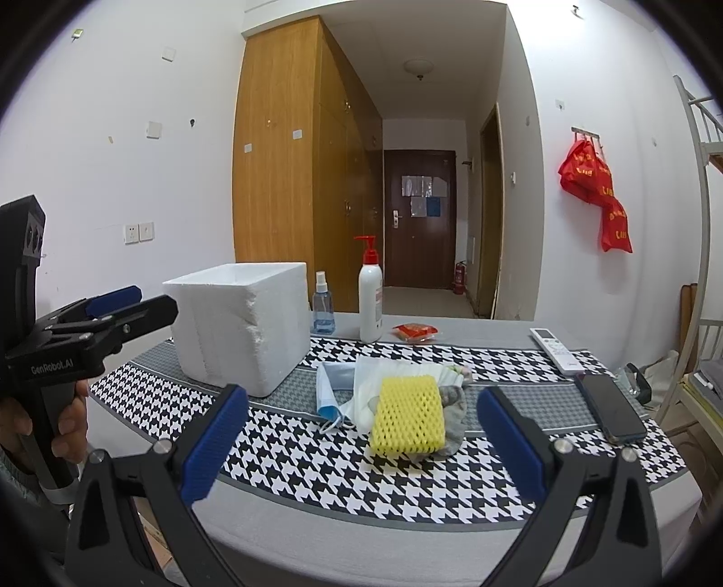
The surface at (518, 253) is farther from the camera than the red packet at (416, 331) by 1.055 m.
The pale blue face mask at (326, 393) appears at a camera distance of 0.304 m.
The distance from the camera to the black-and-white houndstooth table cloth at (316, 465) is 0.245 m.
Weighing the white remote at (557, 350) against the white foam box at (240, 325) for camera distance, the nearer is the white foam box.
The surface at (277, 510) lies at roughly 0.187 m from the camera.
The depth at the surface at (488, 240) is 2.605 m.
